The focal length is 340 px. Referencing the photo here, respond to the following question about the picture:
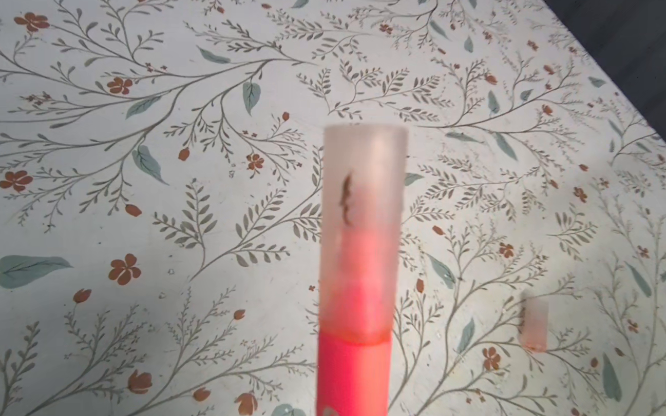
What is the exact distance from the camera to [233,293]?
0.210m

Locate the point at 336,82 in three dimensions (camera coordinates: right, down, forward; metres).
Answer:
(0.003, -0.104, 0.323)

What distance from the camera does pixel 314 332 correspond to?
211 mm

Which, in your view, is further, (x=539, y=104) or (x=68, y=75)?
(x=539, y=104)

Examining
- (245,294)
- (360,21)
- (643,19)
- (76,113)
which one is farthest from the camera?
(643,19)

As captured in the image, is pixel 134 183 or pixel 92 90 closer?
pixel 134 183

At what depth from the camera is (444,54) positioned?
391mm

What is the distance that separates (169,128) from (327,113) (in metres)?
0.123

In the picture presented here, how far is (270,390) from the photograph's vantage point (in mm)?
189

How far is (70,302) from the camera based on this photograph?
0.186m

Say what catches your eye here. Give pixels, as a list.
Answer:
- pale cap (364,222)

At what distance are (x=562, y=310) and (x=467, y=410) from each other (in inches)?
4.87

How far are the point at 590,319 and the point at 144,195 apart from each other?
1.140 ft

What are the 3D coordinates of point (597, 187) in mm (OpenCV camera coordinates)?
(277, -19, 355)

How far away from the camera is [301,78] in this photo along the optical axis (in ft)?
1.032

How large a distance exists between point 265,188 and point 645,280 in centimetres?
35.3

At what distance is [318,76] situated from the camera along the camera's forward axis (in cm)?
32.1

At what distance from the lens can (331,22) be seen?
362mm
